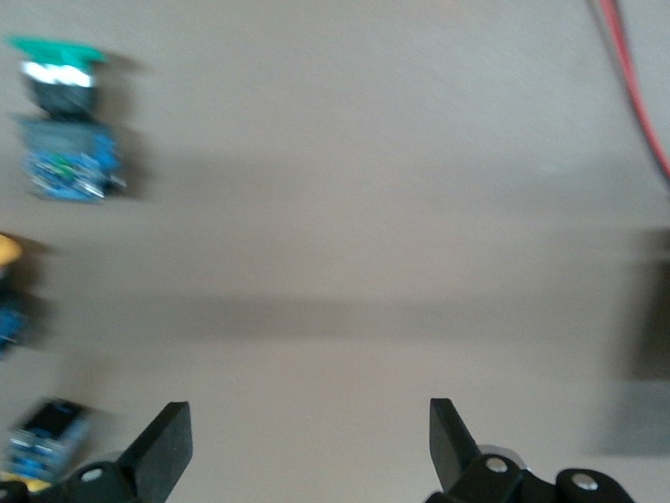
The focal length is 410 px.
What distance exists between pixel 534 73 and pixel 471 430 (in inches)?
9.80

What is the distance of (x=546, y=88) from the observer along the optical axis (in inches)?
9.12

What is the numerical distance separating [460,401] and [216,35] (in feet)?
0.941

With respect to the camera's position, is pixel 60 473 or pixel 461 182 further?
pixel 60 473

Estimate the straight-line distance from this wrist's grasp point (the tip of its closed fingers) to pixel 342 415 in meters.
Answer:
0.145

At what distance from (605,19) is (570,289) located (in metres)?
0.162

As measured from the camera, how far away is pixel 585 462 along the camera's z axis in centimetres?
32.2

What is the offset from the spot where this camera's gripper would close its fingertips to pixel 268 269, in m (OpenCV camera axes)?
(-0.034, -0.053, 0.096)

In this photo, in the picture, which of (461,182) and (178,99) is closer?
(178,99)

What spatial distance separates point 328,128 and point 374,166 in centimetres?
3.5

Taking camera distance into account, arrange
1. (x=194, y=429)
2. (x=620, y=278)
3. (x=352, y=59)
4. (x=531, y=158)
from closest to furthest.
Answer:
(x=352, y=59) < (x=531, y=158) < (x=620, y=278) < (x=194, y=429)

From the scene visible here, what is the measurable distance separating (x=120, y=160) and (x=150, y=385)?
154 mm

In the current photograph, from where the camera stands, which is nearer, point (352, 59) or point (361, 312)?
point (352, 59)

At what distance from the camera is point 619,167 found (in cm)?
24.8

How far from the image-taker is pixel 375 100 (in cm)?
23.0

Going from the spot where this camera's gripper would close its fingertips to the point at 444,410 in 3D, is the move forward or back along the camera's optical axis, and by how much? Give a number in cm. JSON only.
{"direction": "back", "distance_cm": 2.7}

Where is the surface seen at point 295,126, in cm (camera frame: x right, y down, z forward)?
(-2.4, -7.5, 23.3)

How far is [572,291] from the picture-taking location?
0.273 m

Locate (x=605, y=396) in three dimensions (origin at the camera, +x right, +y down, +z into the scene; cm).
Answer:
(20.1, 10.6, 30.2)

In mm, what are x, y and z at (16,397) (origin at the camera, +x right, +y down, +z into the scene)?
(-228, 100, 285)

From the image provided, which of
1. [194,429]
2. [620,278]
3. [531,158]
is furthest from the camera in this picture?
[194,429]

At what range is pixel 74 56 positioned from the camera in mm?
197

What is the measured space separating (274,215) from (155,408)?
0.169m

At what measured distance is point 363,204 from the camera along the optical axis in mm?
249

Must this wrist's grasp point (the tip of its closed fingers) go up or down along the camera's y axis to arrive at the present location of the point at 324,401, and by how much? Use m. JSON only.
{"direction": "down", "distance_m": 0.043}

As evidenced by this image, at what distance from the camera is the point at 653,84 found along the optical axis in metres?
0.233

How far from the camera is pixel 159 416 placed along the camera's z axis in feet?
0.444
